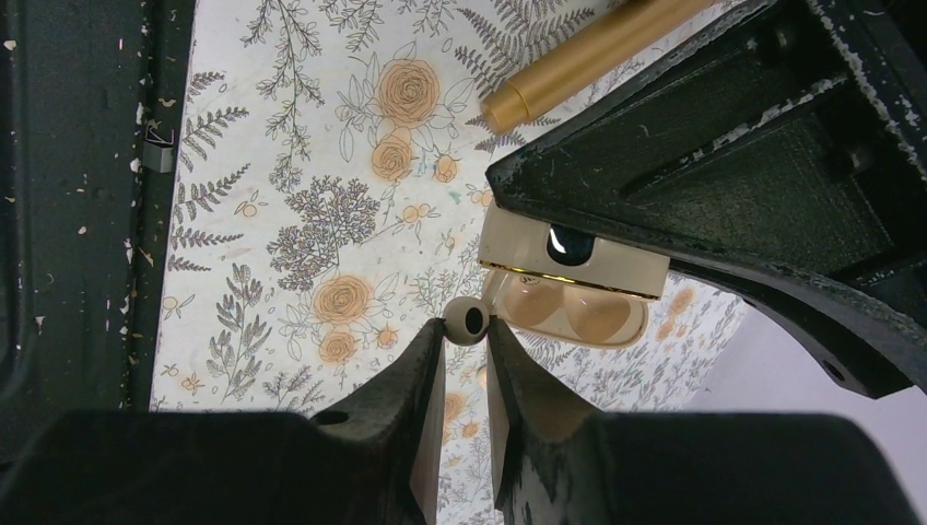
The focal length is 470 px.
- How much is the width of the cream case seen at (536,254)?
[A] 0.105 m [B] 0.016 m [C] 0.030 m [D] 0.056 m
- D
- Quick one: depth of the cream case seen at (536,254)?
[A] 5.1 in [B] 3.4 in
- A
